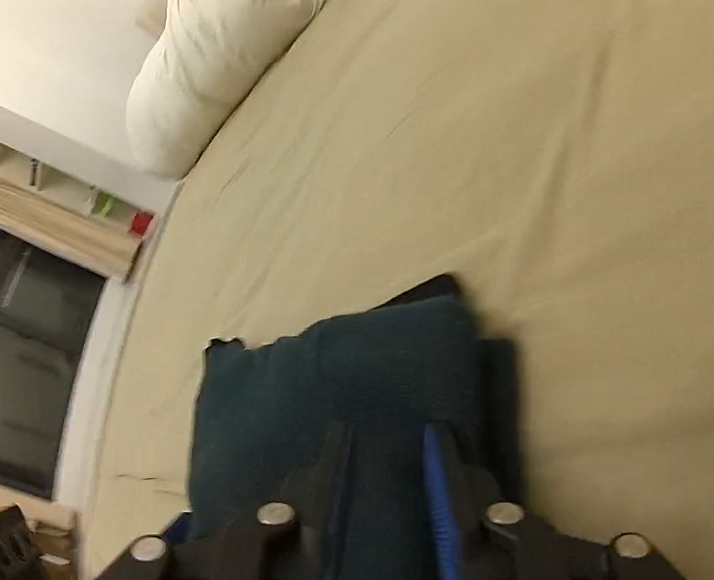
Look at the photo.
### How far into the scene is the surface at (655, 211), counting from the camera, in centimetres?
I'd say 10.3 centimetres.

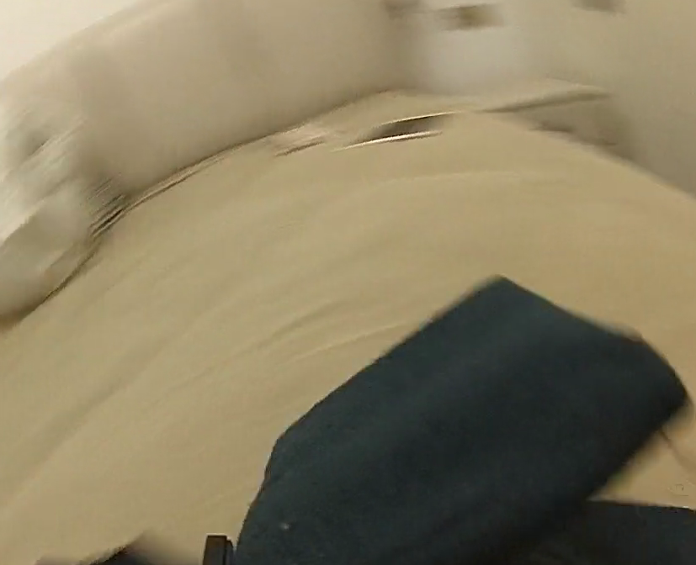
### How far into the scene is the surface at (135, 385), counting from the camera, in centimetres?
I'd say 46.8 centimetres.

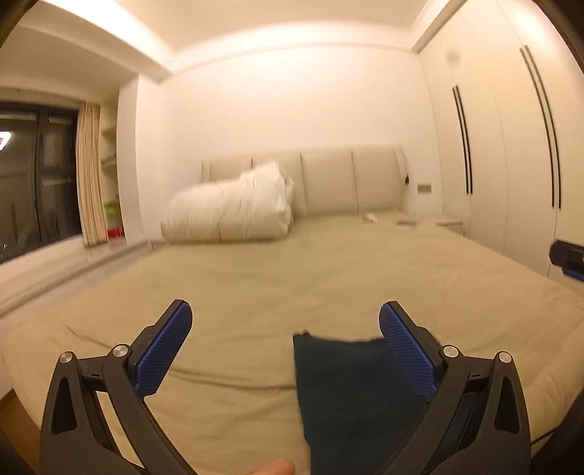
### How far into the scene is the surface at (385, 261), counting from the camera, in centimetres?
I'd say 85.6 centimetres.

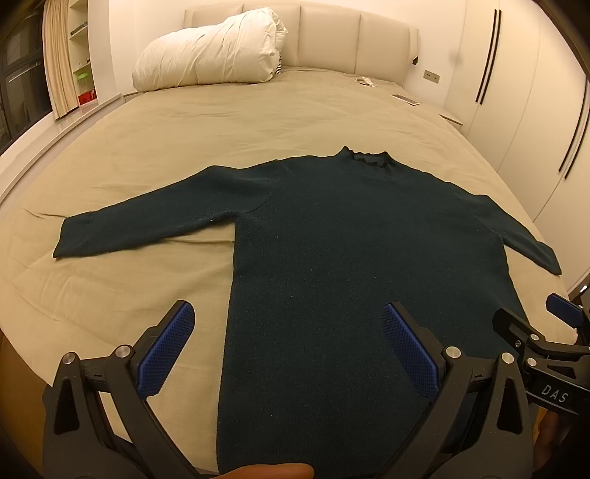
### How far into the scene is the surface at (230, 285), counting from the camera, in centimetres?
I'd say 24.5 centimetres.

